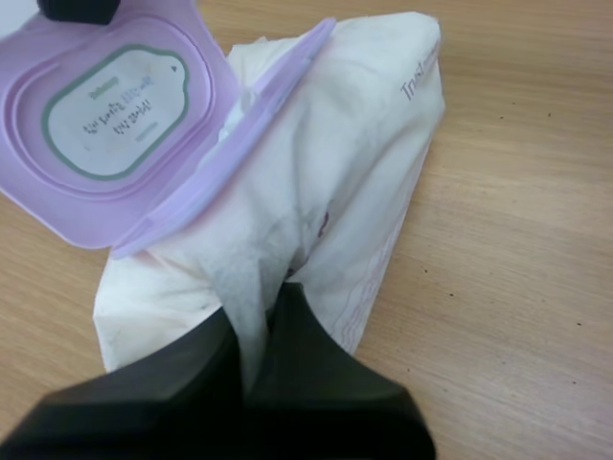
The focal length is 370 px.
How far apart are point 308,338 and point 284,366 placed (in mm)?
17

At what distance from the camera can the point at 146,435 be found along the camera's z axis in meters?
0.046

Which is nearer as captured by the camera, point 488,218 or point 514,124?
point 488,218

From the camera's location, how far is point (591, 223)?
176 millimetres

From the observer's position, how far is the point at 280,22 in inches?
11.13

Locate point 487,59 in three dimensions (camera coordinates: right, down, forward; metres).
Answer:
(0.109, -0.105, 0.231)

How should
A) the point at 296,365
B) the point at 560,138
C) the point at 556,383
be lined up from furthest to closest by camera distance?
the point at 560,138 → the point at 556,383 → the point at 296,365

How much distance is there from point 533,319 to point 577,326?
0.017 metres

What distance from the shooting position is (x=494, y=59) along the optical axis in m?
0.229

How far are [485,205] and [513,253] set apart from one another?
28 millimetres

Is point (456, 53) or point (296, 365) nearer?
point (296, 365)

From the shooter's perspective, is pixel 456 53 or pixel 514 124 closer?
pixel 514 124

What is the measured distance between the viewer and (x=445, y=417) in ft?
0.501

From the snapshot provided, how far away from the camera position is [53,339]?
0.653 feet

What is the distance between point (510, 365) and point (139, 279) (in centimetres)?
15.3

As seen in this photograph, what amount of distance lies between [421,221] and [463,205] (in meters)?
0.023

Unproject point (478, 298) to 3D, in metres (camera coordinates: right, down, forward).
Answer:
(0.076, 0.032, 0.171)

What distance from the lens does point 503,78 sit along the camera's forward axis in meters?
0.222

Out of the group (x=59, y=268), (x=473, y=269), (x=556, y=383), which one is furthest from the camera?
(x=59, y=268)

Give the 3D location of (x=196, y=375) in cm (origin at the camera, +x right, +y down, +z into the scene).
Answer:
(-2.2, 2.7, 6.9)

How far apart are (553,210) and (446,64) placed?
11.4 cm

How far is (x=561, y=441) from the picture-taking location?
143 millimetres

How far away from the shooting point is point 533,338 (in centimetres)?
15.9
